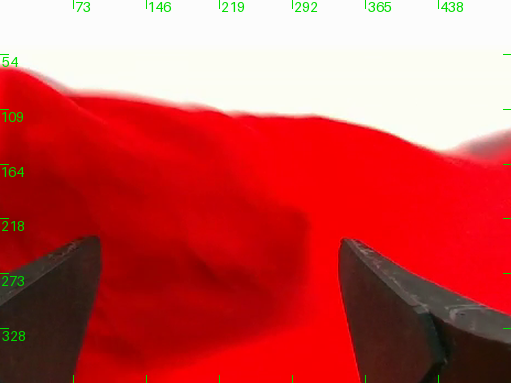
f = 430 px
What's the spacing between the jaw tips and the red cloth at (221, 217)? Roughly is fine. Around 2cm
